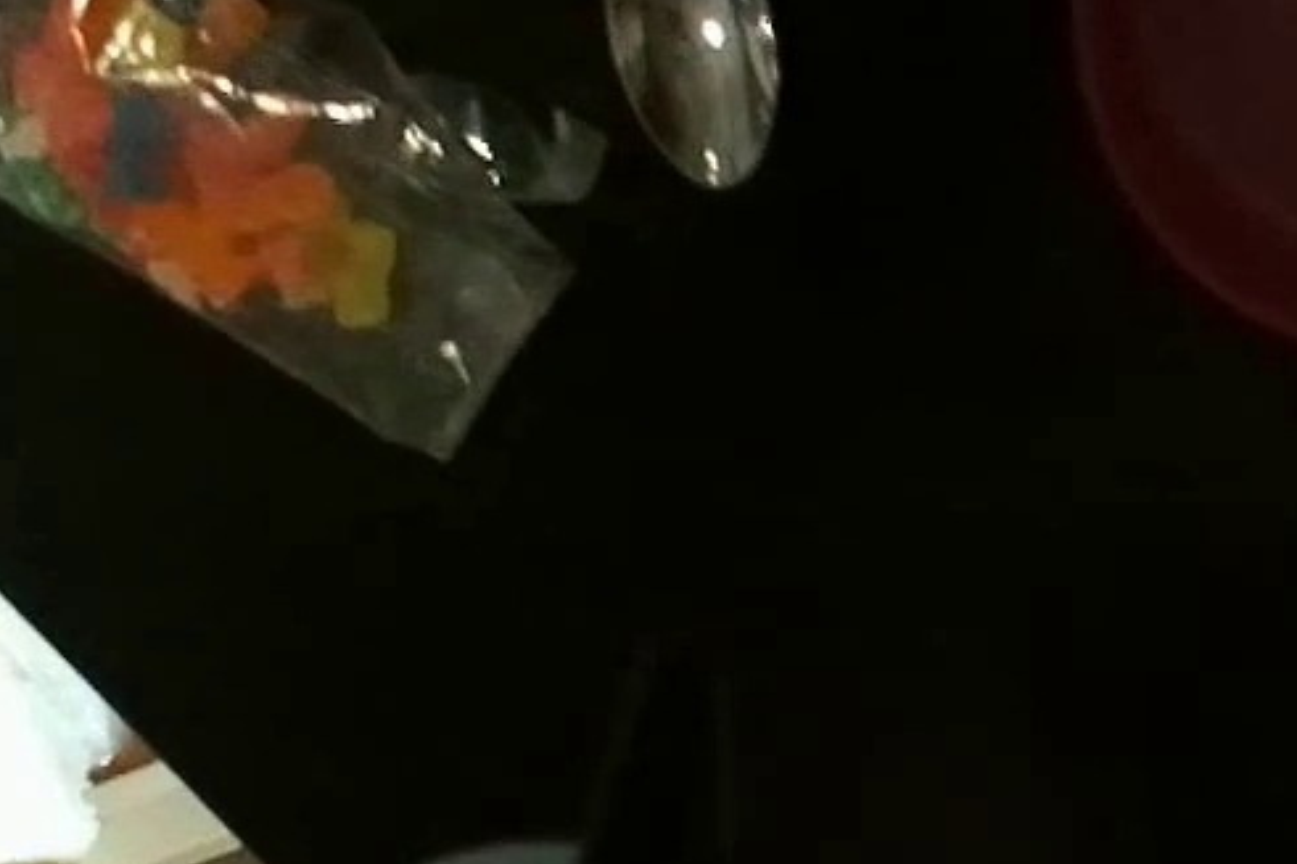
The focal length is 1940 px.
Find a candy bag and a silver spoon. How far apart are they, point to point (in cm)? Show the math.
Candy bag: pixel (210, 130), depth: about 42.8 cm
Silver spoon: pixel (690, 38), depth: about 41.9 cm
Difference in the image plane: about 10.9 cm
Depth difference = 42.8 - 41.9 = 0.9 cm
Total distance = sqrt(difference in the image plane^2 + depth difference^2) = sqrt(10.9^2 + 0.9^2) = 10.9 cm
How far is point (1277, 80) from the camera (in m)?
0.43
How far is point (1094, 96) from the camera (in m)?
0.41
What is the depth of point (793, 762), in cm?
54.7
